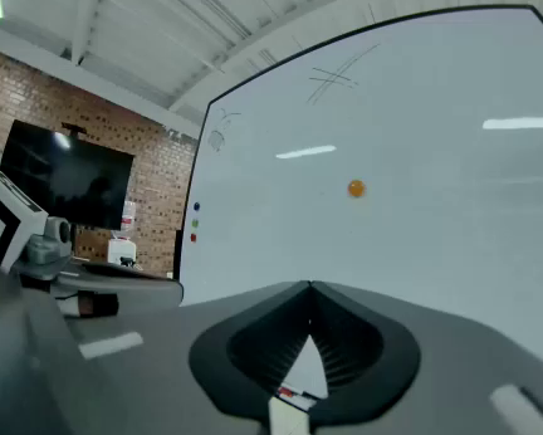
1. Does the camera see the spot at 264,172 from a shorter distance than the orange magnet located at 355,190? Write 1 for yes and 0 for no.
0
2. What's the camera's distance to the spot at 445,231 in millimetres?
213
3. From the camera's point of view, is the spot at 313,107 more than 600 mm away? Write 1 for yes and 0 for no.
0
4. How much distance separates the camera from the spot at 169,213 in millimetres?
2647
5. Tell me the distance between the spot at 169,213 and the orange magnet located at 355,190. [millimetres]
2825
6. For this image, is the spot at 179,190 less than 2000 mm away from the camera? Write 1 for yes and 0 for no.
0
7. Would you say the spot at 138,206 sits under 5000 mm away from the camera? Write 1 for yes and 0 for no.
1
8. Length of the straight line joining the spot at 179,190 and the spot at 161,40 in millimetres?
1912
